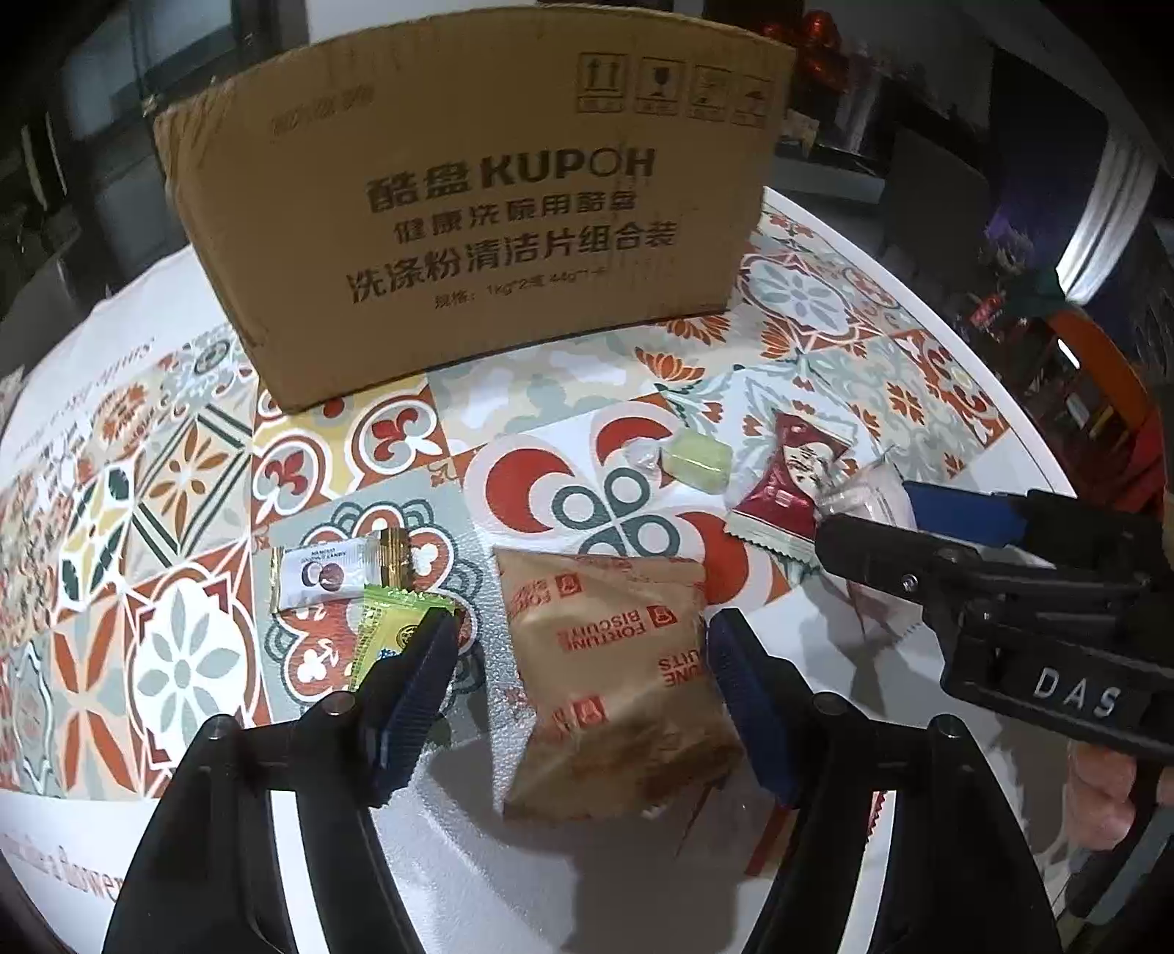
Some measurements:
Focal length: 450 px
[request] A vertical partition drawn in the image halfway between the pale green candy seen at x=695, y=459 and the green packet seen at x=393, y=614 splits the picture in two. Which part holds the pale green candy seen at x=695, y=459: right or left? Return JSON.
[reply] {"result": "right"}
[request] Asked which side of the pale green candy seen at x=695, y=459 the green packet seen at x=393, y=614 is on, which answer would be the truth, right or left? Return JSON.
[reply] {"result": "left"}
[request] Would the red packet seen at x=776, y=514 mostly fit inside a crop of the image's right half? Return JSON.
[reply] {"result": "yes"}
